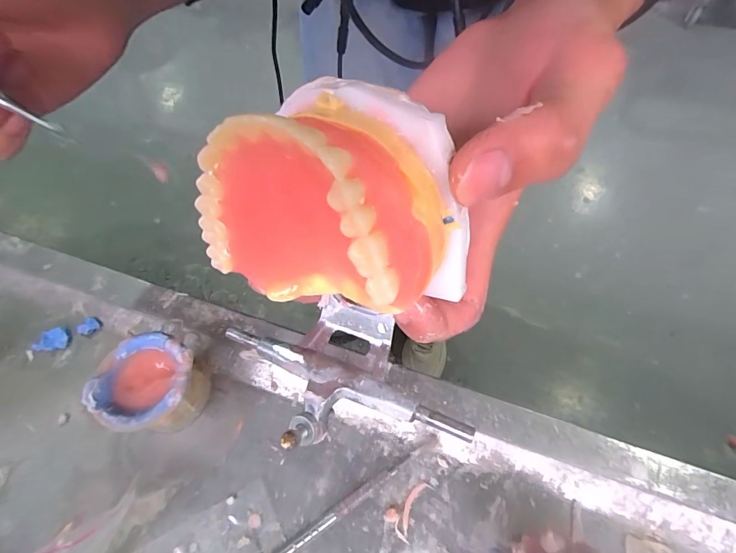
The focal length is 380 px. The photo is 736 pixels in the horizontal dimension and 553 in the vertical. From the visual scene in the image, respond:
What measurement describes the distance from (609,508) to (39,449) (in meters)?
0.29

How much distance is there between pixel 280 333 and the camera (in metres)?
0.22

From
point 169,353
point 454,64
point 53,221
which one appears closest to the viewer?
point 454,64

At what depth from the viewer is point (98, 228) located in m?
1.08

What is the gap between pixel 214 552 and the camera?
0.17 m

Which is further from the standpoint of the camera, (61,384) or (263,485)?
(61,384)

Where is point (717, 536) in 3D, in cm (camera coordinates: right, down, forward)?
(16.1, 11.9, 17.3)

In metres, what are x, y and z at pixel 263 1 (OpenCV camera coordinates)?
(-0.408, -1.074, 1.471)

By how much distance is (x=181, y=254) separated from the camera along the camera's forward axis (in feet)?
3.78

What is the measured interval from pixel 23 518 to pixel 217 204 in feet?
0.67

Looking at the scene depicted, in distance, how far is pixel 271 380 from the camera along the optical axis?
0.687 ft

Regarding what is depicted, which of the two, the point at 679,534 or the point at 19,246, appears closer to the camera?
the point at 679,534

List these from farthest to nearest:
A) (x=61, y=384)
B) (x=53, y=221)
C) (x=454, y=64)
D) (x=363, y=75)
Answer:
1. (x=53, y=221)
2. (x=363, y=75)
3. (x=61, y=384)
4. (x=454, y=64)

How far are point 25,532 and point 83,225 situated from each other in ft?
3.73

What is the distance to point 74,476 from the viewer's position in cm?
19.0

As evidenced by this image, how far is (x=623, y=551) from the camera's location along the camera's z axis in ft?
0.56

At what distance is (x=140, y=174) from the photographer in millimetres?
1152

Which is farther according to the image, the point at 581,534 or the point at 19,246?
the point at 19,246

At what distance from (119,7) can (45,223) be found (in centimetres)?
120.6

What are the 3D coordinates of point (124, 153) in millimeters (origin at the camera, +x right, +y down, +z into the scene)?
(-728, -368, 1124)

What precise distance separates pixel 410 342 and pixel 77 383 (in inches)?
31.78

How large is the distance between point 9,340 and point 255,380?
152mm

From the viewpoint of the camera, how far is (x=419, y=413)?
0.12 meters
